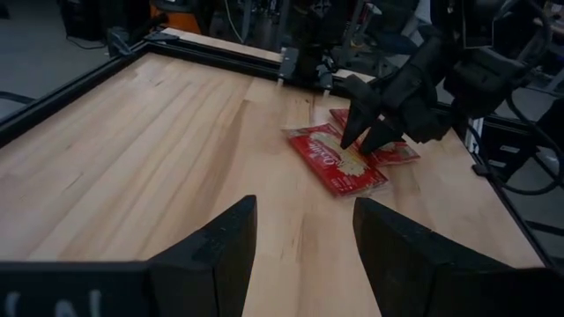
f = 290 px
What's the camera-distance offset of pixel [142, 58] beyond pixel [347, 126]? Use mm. Along the viewing axis, pixel [142, 58] lies beyond pixel [347, 126] by 157 millimeters.
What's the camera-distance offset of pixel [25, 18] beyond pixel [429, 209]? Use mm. Along the viewing axis, pixel [25, 18] lies beyond pixel [429, 209] by 2135 millimeters.
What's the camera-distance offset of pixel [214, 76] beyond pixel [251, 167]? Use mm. Along the viewing axis, pixel [214, 76] lies beyond pixel [251, 167] by 199 millimeters.
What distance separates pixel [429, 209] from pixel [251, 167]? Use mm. Straight-line distance, pixel [429, 209] to pixel [251, 167]: 270 millimeters.
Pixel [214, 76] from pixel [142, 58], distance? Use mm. The vector from pixel [214, 76] to pixel [142, 58] has a length of 160 millimeters.
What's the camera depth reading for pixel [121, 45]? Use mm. The depth of pixel [121, 45] is 571 millimeters.
